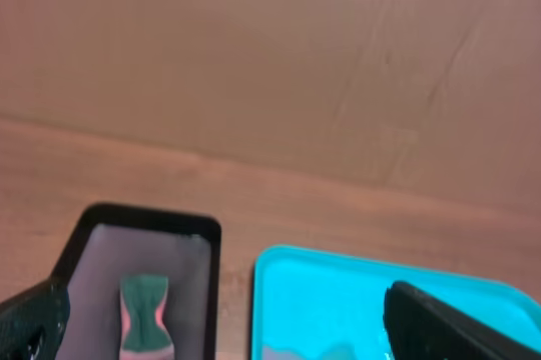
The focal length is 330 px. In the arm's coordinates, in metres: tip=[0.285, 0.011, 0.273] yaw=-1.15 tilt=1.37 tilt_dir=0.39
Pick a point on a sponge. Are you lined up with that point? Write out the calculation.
Sponge: at (147, 344)
Where the gripper would land if lowered vertically: below the image
Gap right in the image ≈ -0.037 m
Gap up in the image ≈ 0.100 m
Image right, in the arm's axes = (cos(yaw), sin(yaw)) = (cos(-1.15), sin(-1.15)) = (0.408, -0.913)
Image up, in the arm's axes = (-sin(yaw), cos(yaw)) = (0.913, 0.408)
Move = gap right × image right + gap up × image up = -0.037 × (0.408, -0.913) + 0.100 × (0.913, 0.408) = (0.076, 0.075) m
New position = tip + move = (0.285, 0.011) + (0.076, 0.075) = (0.361, 0.086) m
Length of the move = √(0.076² + 0.075²) = 0.107 m
Lined up (within 0.02 m)? 0.107 ≥ 0.02, so no
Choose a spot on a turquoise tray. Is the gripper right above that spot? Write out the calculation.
Turquoise tray: at (319, 291)
Where the gripper would land if lowered vertically: below the image
Gap right in the image ≈ 0.171 m
Gap up in the image ≈ 0.198 m
Image right, in the arm's axes = (cos(yaw), sin(yaw)) = (cos(-1.15), sin(-1.15)) = (0.408, -0.913)
Image up, in the arm's axes = (-sin(yaw), cos(yaw)) = (0.913, 0.408)
Move = gap right × image right + gap up × image up = 0.171 × (0.408, -0.913) + 0.198 × (0.913, 0.408) = (0.251, -0.075) m
New position = tip + move = (0.285, 0.011) + (0.251, -0.075) = (0.536, -0.064) m
Length of the move = √(0.251² + (-0.075)²) = 0.262 m
Lined up (within 0.02 m)? 0.262 ≥ 0.02, so no
